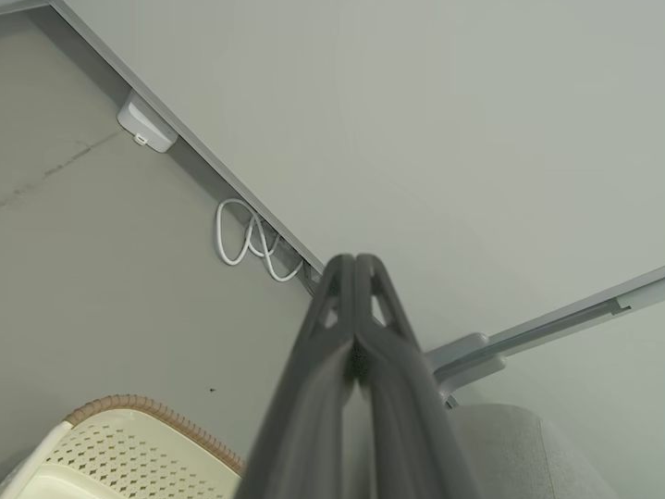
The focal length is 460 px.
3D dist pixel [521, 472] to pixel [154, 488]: 43.7 centimeters
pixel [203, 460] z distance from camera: 43.8 centimeters
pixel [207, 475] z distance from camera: 45.0 centimeters
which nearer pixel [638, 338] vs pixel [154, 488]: pixel [154, 488]
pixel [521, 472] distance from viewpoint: 57.1 centimeters
